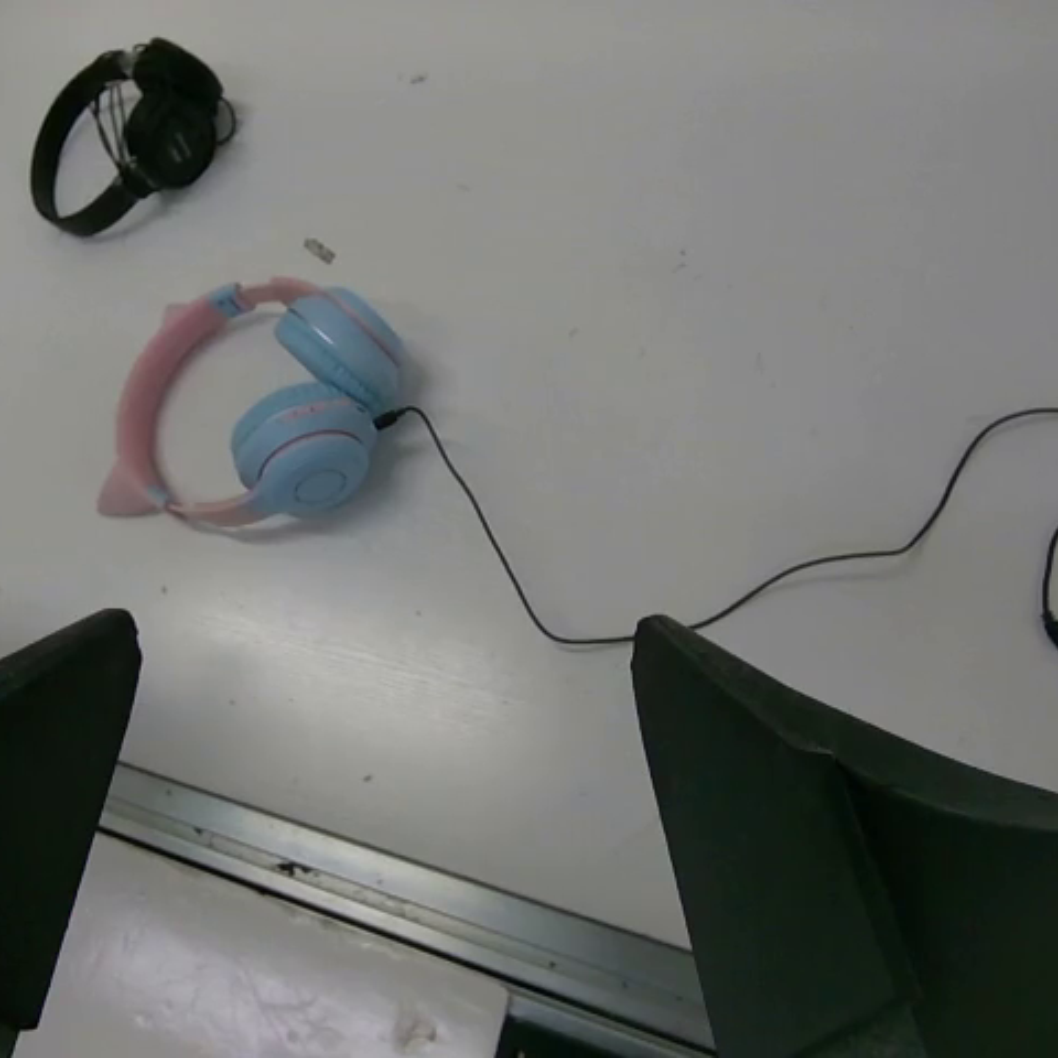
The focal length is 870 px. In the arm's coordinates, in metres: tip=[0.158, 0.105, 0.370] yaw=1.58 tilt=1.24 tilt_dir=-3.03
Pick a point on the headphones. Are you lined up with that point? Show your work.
Headphones: at (303, 441)
Where the gripper would land if lowered vertically: (580, 778)
Offset right in the picture ≈ -0.140 m
Offset up in the picture ≈ 0.184 m
Picture right, in the arm's axes = (cos(yaw), sin(yaw)) = (cos(1.58), sin(1.58)) = (-0.009, 1.000)
Picture up, in the arm's axes = (-sin(yaw), cos(yaw)) = (-1.000, -0.009)
Move = offset right × picture right + offset up × picture up = -0.140 × (-0.009, 1.000) + 0.184 × (-1.000, -0.009) = (-0.183, -0.142) m
Target = tip + move = (0.158, 0.105) + (-0.183, -0.142) = (-0.025, -0.037) m
Distance to move = √((-0.183)² + (-0.142)²) = 0.232 m
Lined up (within 0.02 m)? 0.232 ≥ 0.02, so no
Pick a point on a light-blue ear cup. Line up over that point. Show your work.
Light-blue ear cup: at (318, 331)
Where the gripper would land if lowered vertically: (580, 778)
Offset right in the picture ≈ -0.134 m
Offset up in the picture ≈ 0.256 m
Picture right, in the arm's axes = (cos(yaw), sin(yaw)) = (cos(1.58), sin(1.58)) = (-0.009, 1.000)
Picture up, in the arm's axes = (-sin(yaw), cos(yaw)) = (-1.000, -0.009)
Move = offset right × picture right + offset up × picture up = -0.134 × (-0.009, 1.000) + 0.256 × (-1.000, -0.009) = (-0.255, -0.136) m
Target = tip + move = (0.158, 0.105) + (-0.255, -0.136) = (-0.097, -0.031) m
Distance to move = √((-0.255)² + (-0.136)²) = 0.289 m
Lined up already (within 0.02 m)? 0.289 ≥ 0.02, so no
